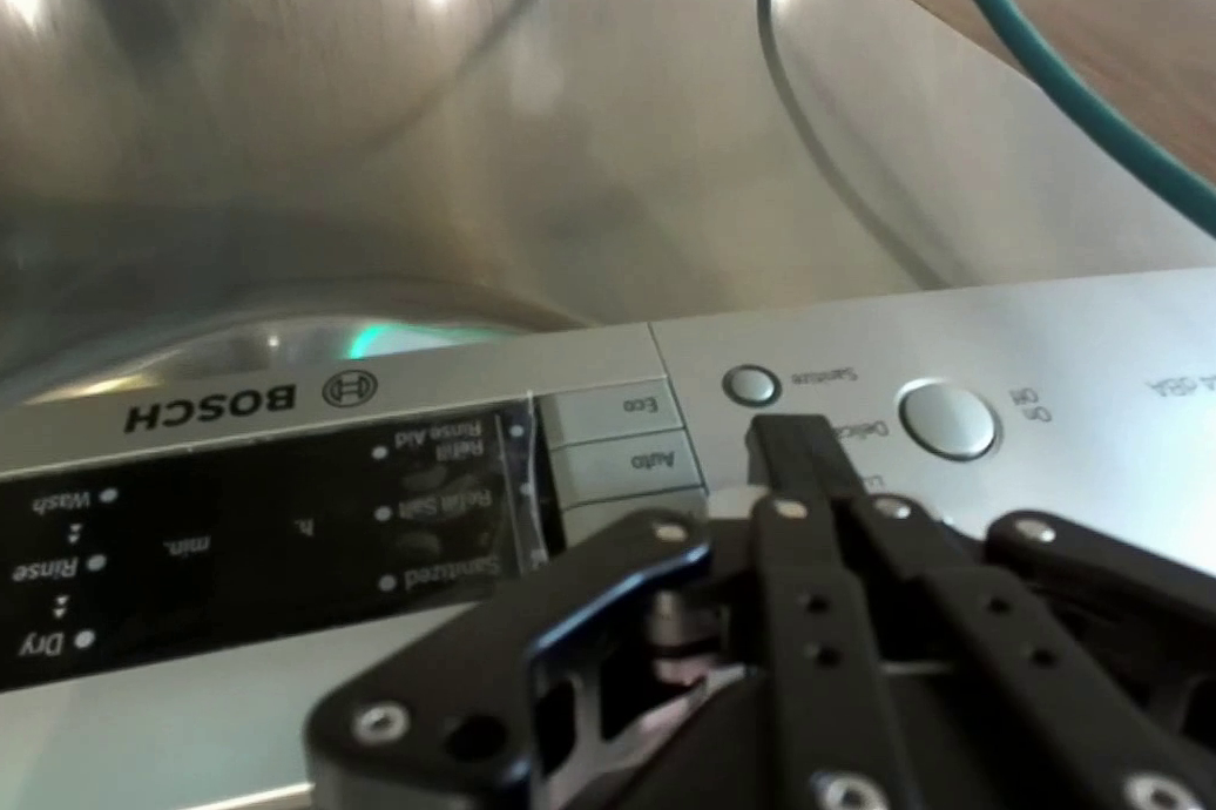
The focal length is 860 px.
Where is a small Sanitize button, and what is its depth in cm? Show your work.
Location: (750, 385)
Edges: (722, 386), (781, 386)
Apparent size = 781 - 722 = 59 px
Real size ≈ 1.3 cm
Distance from the camera = focal length · real size / apparent size = 860 · 1.3 / 59 = 18.9 cm
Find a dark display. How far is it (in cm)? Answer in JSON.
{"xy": [214, 552], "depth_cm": 16.2}
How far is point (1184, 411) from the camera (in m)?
0.195
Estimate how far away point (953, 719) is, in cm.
8.8
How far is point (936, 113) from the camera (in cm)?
34.5
